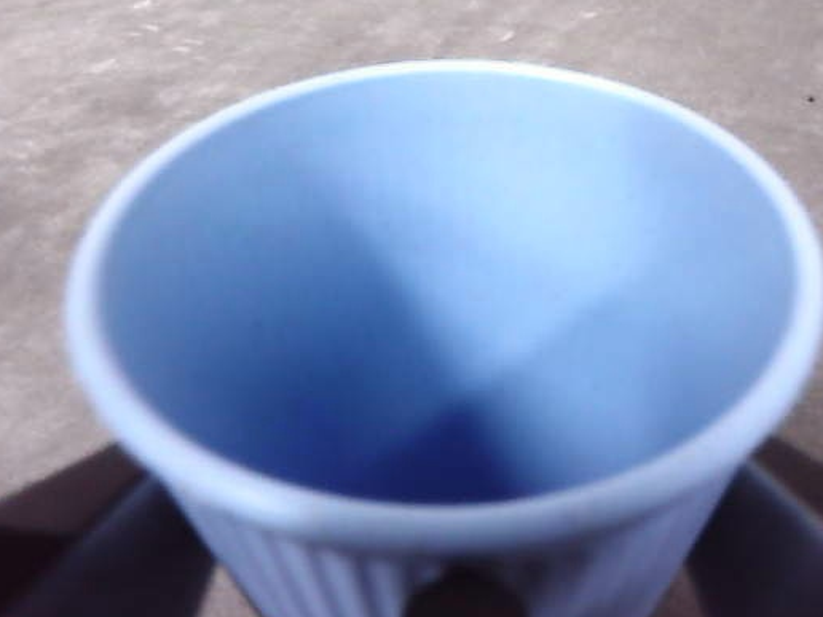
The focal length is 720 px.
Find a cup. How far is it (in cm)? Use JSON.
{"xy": [448, 348], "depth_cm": 12.6}
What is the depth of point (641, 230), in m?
0.100
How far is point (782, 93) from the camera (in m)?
0.288
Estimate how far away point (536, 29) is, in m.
0.358
